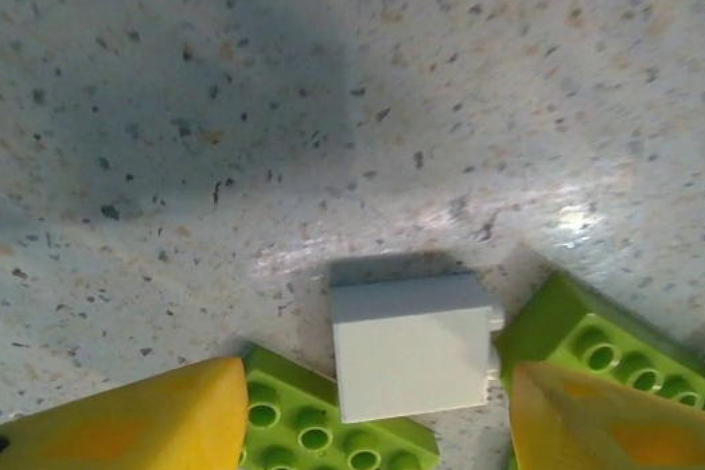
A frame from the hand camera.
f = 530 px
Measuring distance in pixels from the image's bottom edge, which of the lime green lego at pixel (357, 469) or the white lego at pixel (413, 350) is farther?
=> The white lego.
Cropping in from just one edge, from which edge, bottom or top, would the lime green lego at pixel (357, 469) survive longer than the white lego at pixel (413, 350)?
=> Top.
